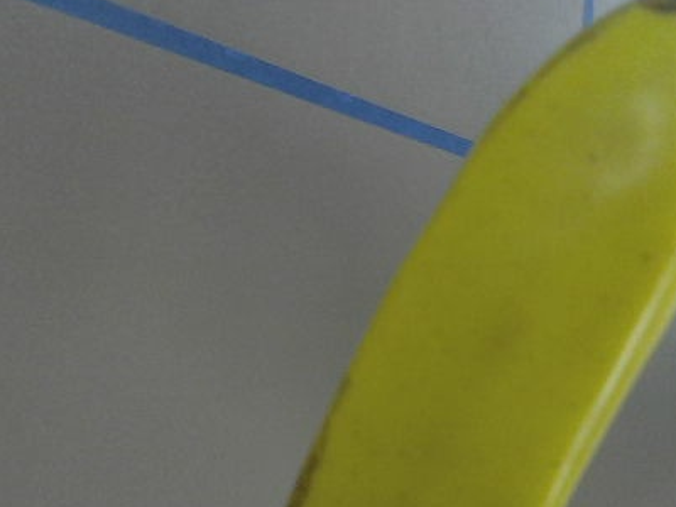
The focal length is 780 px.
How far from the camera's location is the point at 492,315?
10.4 centimetres

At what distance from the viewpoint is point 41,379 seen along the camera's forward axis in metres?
0.268

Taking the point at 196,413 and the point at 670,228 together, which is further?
the point at 196,413

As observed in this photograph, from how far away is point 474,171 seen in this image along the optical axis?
0.382ft

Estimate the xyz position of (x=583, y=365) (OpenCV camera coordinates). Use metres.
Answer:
(0.032, 0.015, 0.103)

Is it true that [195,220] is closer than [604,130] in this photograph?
No

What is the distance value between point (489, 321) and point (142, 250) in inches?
8.35

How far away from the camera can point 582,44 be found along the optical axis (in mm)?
124

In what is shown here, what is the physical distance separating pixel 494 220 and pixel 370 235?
27.0cm

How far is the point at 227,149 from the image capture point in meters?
0.321

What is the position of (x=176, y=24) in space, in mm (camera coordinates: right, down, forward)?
(-63, -90, 303)

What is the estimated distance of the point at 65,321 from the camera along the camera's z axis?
10.75 inches

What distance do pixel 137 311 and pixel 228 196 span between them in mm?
62

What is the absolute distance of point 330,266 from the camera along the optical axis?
361mm

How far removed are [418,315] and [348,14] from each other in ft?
0.939

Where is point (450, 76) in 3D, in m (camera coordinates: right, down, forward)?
(0.059, -0.094, 0.420)

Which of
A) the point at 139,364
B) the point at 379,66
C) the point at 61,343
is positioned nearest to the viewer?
the point at 61,343

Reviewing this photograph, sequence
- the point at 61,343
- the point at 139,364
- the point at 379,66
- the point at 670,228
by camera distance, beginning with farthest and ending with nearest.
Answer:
1. the point at 379,66
2. the point at 139,364
3. the point at 61,343
4. the point at 670,228

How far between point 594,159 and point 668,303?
0.071 feet

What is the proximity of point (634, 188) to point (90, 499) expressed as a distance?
9.34 inches

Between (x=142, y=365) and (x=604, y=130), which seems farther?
(x=142, y=365)

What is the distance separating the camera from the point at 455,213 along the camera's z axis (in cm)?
11.3

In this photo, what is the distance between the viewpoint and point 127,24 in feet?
0.948
